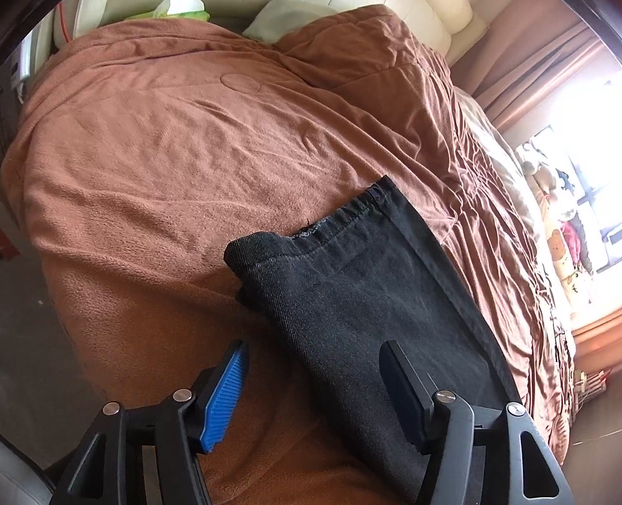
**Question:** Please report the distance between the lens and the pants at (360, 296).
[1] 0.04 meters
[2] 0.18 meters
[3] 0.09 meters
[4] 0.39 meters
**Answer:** [2] 0.18 meters

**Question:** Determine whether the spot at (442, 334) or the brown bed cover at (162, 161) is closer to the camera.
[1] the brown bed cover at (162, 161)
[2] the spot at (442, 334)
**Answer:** [1] the brown bed cover at (162, 161)

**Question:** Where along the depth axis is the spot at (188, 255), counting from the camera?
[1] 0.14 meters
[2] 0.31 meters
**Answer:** [1] 0.14 meters

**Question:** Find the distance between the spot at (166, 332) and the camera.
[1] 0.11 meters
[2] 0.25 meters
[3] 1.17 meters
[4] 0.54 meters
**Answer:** [1] 0.11 meters

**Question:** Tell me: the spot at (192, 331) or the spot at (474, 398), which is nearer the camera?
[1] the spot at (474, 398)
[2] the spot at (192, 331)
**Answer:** [2] the spot at (192, 331)

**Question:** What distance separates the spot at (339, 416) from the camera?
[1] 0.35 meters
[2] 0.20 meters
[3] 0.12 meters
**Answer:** [3] 0.12 meters

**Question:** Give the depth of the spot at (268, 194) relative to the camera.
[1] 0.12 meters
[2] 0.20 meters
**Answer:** [2] 0.20 meters

